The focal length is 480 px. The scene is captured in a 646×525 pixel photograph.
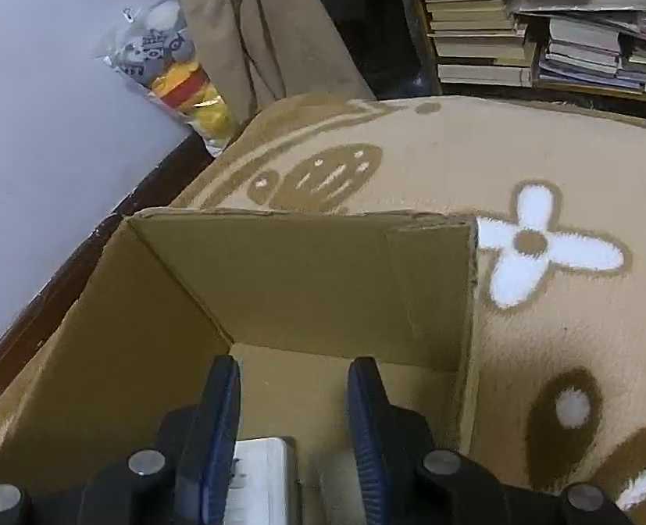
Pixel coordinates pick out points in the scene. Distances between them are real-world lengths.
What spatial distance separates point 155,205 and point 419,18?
2.596ft

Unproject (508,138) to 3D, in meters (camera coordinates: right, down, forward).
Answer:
(0.138, -0.090, 0.329)

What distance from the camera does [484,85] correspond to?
95.4 cm

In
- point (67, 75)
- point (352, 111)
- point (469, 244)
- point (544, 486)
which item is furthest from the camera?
point (67, 75)

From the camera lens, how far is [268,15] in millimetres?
895

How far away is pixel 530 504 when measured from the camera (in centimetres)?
7.2

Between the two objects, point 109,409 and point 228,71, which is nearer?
point 109,409

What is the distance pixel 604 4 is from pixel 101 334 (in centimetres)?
93.9

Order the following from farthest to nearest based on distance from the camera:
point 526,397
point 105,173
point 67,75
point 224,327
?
point 105,173, point 67,75, point 224,327, point 526,397

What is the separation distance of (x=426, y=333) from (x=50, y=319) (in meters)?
1.089

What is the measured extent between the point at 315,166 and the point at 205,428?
0.322m

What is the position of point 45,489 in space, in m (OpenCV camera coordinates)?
(-0.108, 0.092, 0.153)

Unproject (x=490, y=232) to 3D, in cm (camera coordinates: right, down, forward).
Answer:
(10.0, -1.7, 27.6)

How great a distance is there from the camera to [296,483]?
20.5cm

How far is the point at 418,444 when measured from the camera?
0.291 feet

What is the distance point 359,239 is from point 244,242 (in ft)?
0.162

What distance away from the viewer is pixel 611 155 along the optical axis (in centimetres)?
28.6

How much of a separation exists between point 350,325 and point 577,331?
0.381 feet

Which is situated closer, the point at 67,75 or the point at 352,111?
the point at 352,111

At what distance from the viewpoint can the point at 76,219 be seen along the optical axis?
3.403ft

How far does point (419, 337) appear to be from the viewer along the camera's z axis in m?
0.203

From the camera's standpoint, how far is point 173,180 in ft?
3.982
